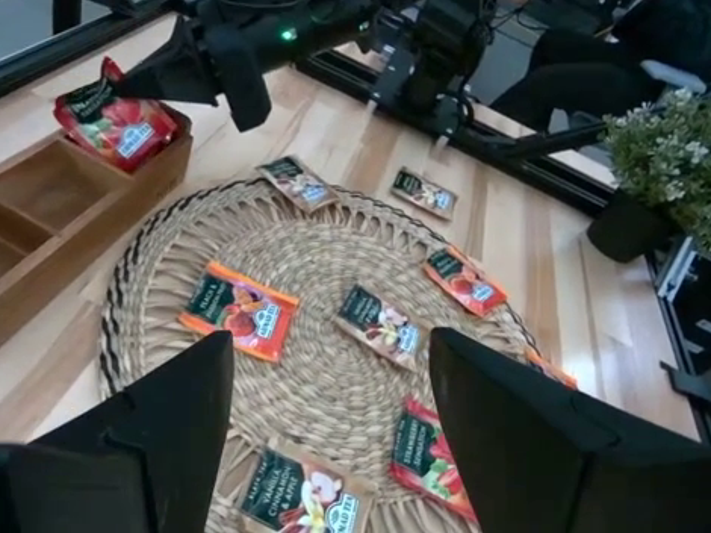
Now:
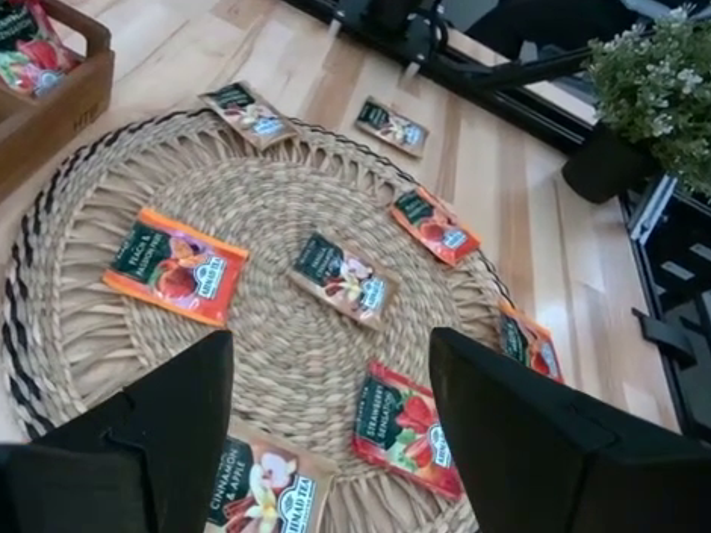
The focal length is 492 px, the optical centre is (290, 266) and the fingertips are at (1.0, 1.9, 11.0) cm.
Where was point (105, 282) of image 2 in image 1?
[180, 322]
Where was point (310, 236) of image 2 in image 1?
[352, 288]
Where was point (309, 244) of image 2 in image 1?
[351, 295]
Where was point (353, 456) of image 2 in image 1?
[391, 481]
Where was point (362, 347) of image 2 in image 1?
[399, 386]
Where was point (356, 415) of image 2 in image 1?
[394, 444]
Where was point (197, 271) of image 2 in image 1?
[256, 315]
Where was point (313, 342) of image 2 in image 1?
[356, 380]
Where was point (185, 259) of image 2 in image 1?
[246, 305]
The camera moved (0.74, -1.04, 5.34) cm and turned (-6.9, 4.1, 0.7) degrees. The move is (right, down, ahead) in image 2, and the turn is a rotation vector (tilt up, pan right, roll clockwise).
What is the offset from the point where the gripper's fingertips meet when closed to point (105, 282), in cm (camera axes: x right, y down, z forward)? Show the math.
Match in image 1: (180, 322)
Lens distortion: small
With the camera's turn undone = (180, 322) rotated by (6.9, -4.1, -0.7) degrees = (144, 265)
Parallax in x = 144 − 105 = 39 px
Pixels from centre = 144 − 290 = -146 px
Depth = (focal length × move right − pixels from centre × move ahead) / parallax = (492 × 0.74 − (-146) × 5.34) / 39 = (364.08 − (-779.64)) / 39 = 1143.72 / 39 = 29.3 cm
Right of the camera = (x − centre x) × depth / focal length = (105 − 290) × 29.3 / 492 = -11.0 cm
Down from the camera = (y − centre y) × depth / focal length = (282 − 266) × 29.3 / 492 = 1.0 cm
From the fingertips = (right, down, depth) − fingertips = (-11.0, 1.0, 29.3) − (1.0, 1.9, 11.0) = (-12.0, -0.9, 18.3) cm
Would closing now pinch that exact spot? no
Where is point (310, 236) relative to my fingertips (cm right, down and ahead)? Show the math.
Match in image 1: (352, 288)
Lens distortion: small
With the camera's turn undone = (352, 288) rotated by (6.9, -4.1, -0.7) degrees = (316, 228)
Parallax in y = 228 − 236 = -8 px, too small to triangulate
Depth by eye ≈ 35.8 cm
Right of the camera = (x − centre x) × depth / focal length = (310 − 290) × 35.8 / 492 = 1.5 cm
Down from the camera = (y − centre y) × depth / focal length = (236 − 266) × 35.8 / 492 = -2.2 cm
From the fingertips = (right, down, depth) − fingertips = (1.5, -2.2, 35.8) − (1.0, 1.9, 11.0) = (0.5, -4.1, 24.8) cm
Would closing now pinch that exact spot? no
